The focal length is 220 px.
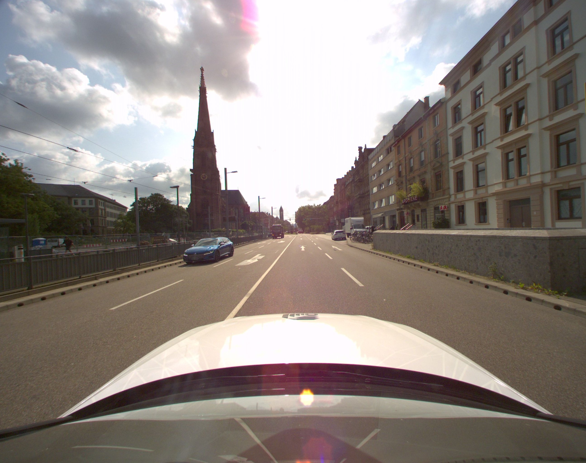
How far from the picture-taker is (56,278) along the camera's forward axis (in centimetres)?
434

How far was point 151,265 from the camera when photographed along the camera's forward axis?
37.7 feet

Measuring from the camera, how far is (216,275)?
8686mm

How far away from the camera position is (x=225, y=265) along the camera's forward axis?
11.5m

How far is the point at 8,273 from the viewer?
11.8ft

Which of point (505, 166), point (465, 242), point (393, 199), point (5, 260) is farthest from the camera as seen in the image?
point (393, 199)

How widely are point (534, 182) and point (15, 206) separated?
24605mm

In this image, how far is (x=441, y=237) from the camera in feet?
27.0

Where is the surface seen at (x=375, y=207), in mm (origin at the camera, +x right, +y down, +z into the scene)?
(17169, -4863, 47745)

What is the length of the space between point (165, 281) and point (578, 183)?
22460mm

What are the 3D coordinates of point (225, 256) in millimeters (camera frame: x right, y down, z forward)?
(-4620, 1677, 14227)

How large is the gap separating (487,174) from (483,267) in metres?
17.8

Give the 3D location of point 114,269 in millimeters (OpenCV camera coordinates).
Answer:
(-7760, 1656, 9299)

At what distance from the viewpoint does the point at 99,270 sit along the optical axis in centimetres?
867

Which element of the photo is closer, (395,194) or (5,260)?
(5,260)

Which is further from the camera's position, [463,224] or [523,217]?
[463,224]

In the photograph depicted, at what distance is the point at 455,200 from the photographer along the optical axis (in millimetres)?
22832

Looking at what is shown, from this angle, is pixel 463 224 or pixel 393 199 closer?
pixel 463 224

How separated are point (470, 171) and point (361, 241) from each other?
12135mm

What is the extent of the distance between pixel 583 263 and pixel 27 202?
37.4ft

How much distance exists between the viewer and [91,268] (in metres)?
8.29

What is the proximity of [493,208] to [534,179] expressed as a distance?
3533 millimetres

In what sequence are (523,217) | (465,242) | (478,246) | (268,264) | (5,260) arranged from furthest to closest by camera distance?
(523,217) > (268,264) > (465,242) > (478,246) > (5,260)
